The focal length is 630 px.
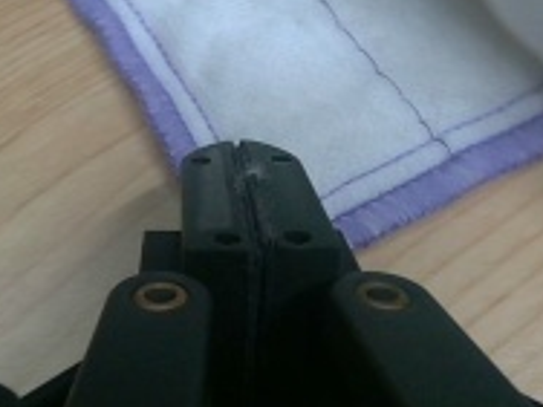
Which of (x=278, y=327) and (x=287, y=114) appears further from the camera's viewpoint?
(x=287, y=114)

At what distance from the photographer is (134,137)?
0.397ft

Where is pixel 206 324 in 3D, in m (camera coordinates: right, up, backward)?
(-0.007, -0.012, -0.065)

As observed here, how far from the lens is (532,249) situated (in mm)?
119

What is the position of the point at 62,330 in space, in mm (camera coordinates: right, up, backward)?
(-36, -22, -104)

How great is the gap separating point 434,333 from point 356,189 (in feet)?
0.182

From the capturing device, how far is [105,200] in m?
0.115

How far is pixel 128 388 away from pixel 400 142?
84 millimetres

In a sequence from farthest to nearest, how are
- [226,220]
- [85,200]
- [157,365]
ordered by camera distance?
[85,200] > [226,220] > [157,365]

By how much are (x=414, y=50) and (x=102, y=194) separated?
0.220 feet

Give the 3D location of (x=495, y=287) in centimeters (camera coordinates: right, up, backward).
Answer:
(3.8, -1.4, -11.5)

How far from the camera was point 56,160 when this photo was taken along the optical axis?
117mm

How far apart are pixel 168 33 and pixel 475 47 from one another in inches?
2.41

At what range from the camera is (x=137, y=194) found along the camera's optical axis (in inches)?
4.56

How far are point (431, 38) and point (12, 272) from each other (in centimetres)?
9.1

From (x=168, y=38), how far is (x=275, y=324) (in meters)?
0.076

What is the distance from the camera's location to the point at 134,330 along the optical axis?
0.208 ft

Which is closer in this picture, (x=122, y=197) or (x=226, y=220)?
(x=226, y=220)

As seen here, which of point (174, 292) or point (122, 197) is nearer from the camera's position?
point (174, 292)

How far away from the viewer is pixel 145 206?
0.378 feet

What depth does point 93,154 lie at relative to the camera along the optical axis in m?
0.119

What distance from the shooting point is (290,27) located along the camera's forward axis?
0.410ft

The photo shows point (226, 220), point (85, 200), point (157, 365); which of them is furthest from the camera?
point (85, 200)
